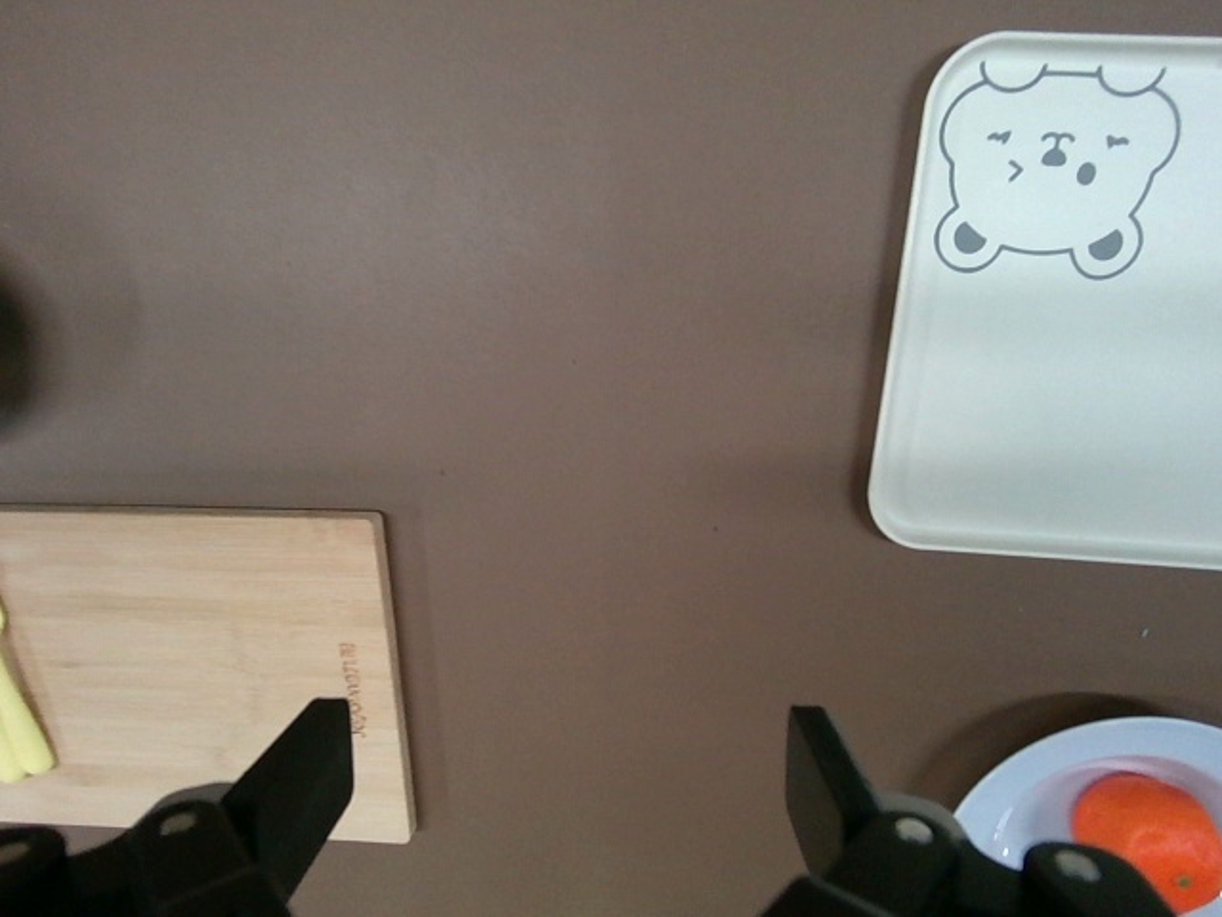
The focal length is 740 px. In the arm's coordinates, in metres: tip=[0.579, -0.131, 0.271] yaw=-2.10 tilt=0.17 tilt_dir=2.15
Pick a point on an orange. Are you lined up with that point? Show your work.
Orange: pixel (1146, 835)
Spot straight below the gripper: (635, 458)
Gap right in the image ~ 0.295 m
Gap up in the image ~ -0.218 m
Image right, in the arm's axes = (cos(yaw), sin(yaw)) = (cos(-2.10), sin(-2.10)) = (-0.505, -0.863)
Image up, in the arm's axes = (-sin(yaw), cos(yaw)) = (0.863, -0.505)
Move = gap right * image right + gap up * image up = 0.295 * (-0.505, -0.863) + (-0.218) * (0.863, -0.505) = (-0.337, -0.144) m
New position = tip + move = (0.579, -0.131) + (-0.337, -0.144) = (0.242, -0.275) m
Length of the move = sqrt((-0.337)**2 + (-0.144)**2) = 0.366 m
Lined up (within 0.02 m)? 0.366 >= 0.02, so no
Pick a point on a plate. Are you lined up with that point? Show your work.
Plate: pixel (1012, 805)
Spot straight below the gripper: (635, 458)
Gap right in the image ~ 0.235 m
Gap up in the image ~ -0.223 m
Image right, in the arm's axes = (cos(yaw), sin(yaw)) = (cos(-2.10), sin(-2.10)) = (-0.505, -0.863)
Image up, in the arm's axes = (-sin(yaw), cos(yaw)) = (0.863, -0.505)
Move = gap right * image right + gap up * image up = 0.235 * (-0.505, -0.863) + (-0.223) * (0.863, -0.505) = (-0.311, -0.090) m
New position = tip + move = (0.579, -0.131) + (-0.311, -0.090) = (0.268, -0.221) m
Length of the move = sqrt((-0.311)**2 + (-0.090)**2) = 0.324 m
Lined up (within 0.02 m)? 0.324 >= 0.02, so no
